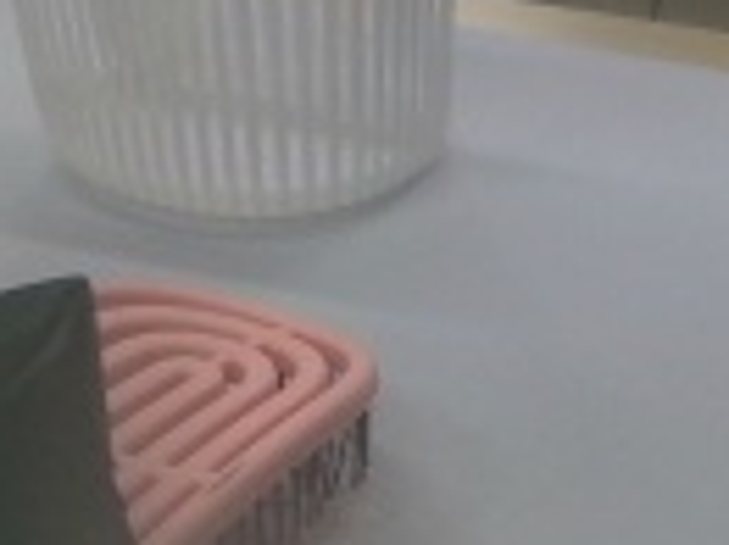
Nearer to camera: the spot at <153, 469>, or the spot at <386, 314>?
the spot at <153, 469>
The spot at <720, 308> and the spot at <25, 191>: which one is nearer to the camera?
the spot at <720, 308>
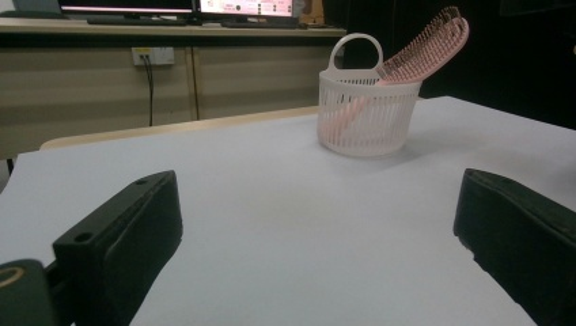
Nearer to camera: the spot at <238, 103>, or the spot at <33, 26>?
the spot at <33, 26>
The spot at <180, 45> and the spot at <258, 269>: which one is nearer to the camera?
the spot at <258, 269>
